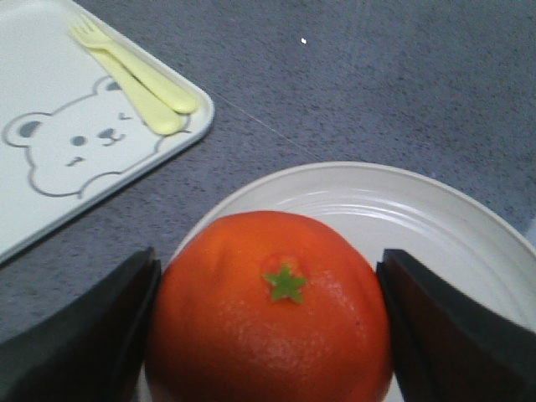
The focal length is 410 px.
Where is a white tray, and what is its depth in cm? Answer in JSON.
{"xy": [60, 96], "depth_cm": 30.9}
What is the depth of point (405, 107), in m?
0.323
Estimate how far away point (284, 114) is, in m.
0.313
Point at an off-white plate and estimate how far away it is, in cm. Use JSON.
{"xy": [382, 207], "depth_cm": 24.4}
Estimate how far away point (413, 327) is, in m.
0.092
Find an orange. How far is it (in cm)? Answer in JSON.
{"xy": [270, 314], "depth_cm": 8.3}
